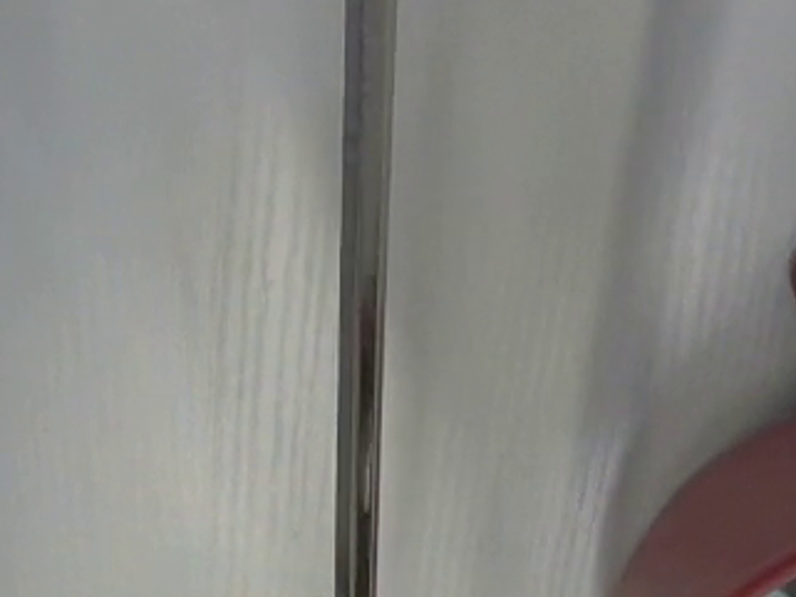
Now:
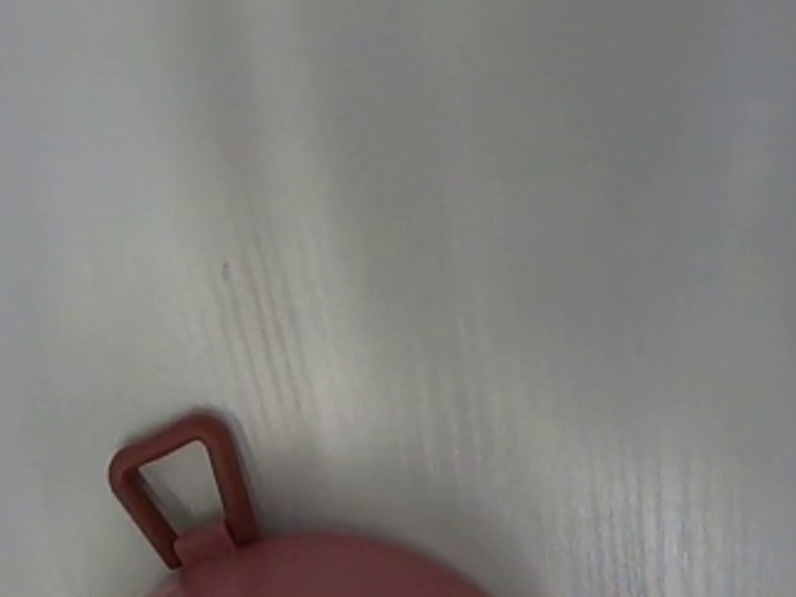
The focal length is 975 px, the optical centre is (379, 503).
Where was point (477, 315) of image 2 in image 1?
out of view
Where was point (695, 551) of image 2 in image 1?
out of view
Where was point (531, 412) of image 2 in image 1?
out of view
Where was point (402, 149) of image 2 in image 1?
out of view
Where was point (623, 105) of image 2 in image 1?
out of view
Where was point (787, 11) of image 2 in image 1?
out of view
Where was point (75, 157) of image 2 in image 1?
out of view
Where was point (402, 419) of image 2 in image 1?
out of view
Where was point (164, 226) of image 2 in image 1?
out of view
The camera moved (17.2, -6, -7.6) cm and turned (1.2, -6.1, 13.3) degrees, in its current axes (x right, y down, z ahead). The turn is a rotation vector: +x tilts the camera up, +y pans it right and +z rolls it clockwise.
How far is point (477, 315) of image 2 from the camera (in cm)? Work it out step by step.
Same point in image 1: out of view, so can't triangulate
Estimated depth ≈ 23.8 cm
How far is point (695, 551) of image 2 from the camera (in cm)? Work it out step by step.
Same point in image 1: out of view, so can't triangulate
Estimated depth ≈ 24.9 cm
